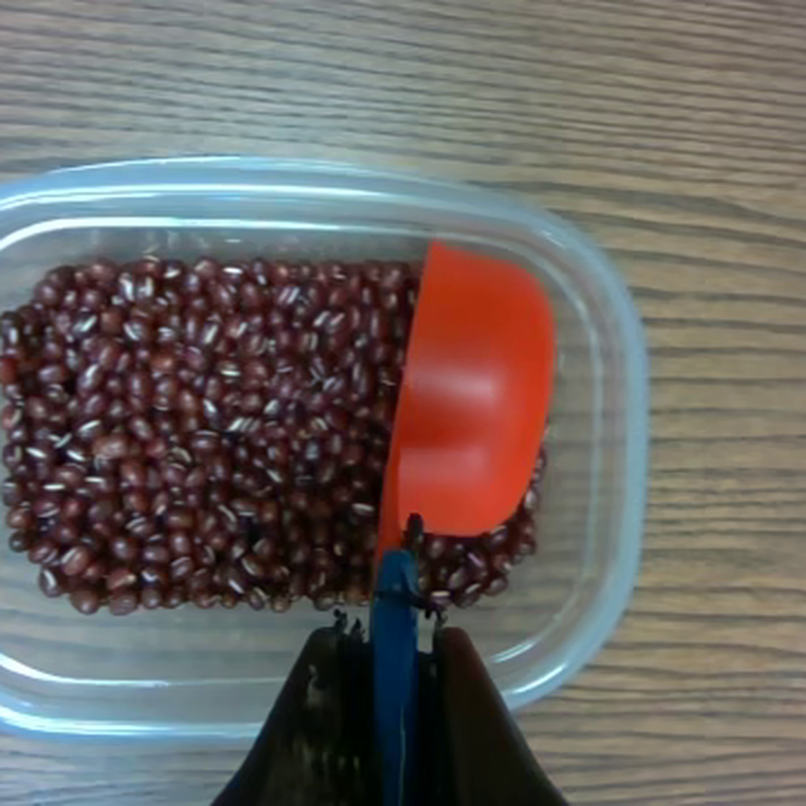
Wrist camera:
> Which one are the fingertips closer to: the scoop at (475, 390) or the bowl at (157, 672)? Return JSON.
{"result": "scoop"}
